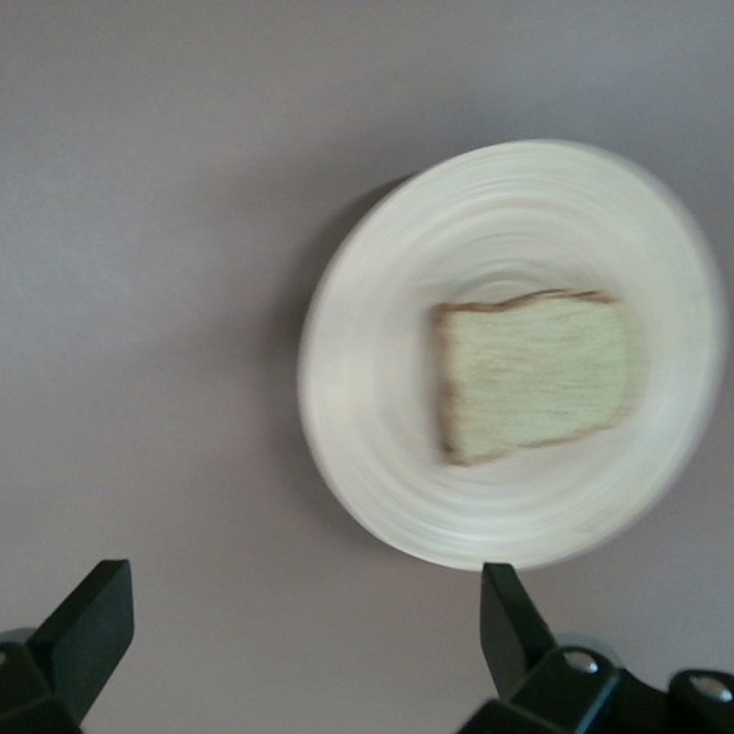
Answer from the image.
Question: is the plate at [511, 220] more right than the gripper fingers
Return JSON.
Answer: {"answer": true}

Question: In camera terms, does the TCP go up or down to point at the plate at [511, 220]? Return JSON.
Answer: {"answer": "up"}

